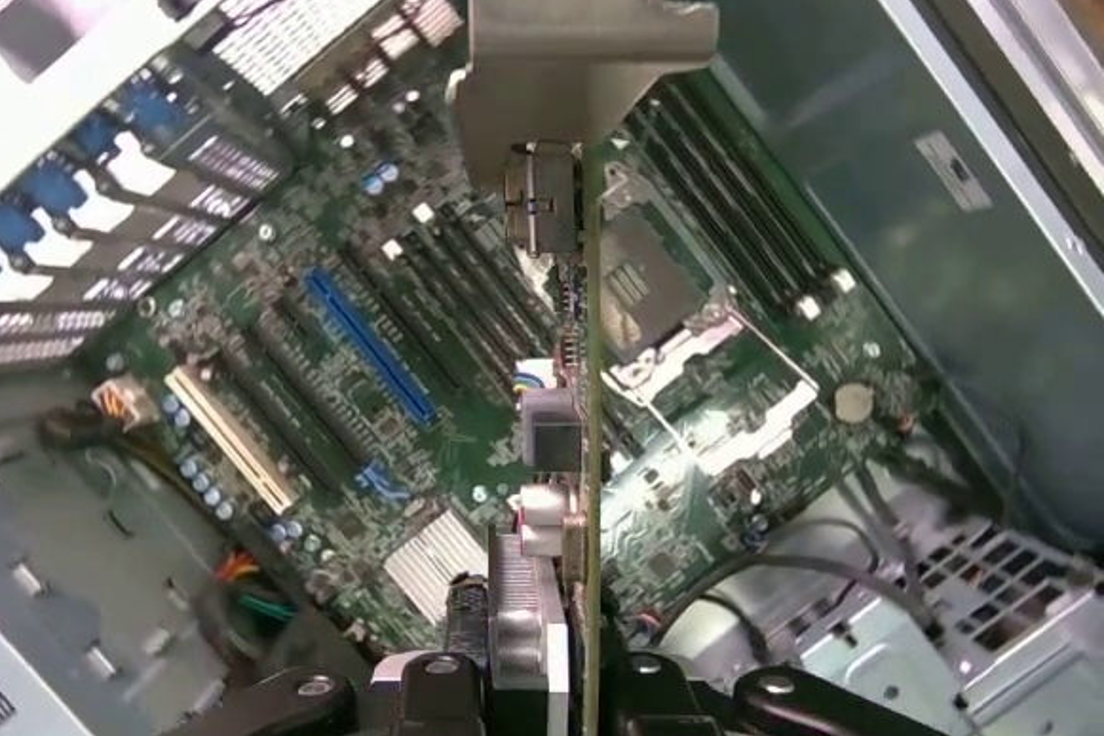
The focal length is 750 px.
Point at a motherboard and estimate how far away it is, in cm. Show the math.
Location: (341, 368)
Edges: (245, 543), (757, 143)
Apparent size = √((757 − 245)² + (543 − 143)²) = 650 px
Real size ≈ 31.1 cm
Depth = focal length × real size ÷ apparent size = 750 × 31.1 ÷ 650 = 35.9 cm
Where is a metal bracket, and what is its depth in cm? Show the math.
Location: (574, 31)
Edges: (472, 52), (713, 52)
Apparent size = 713 − 472 = 241 px
Real size ≈ 2.6 cm
Depth = focal length × real size ÷ apparent size = 750 × 2.6 ÷ 241 = 8.1 cm
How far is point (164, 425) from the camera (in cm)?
37.3
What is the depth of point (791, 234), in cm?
35.5
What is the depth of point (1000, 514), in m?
0.369
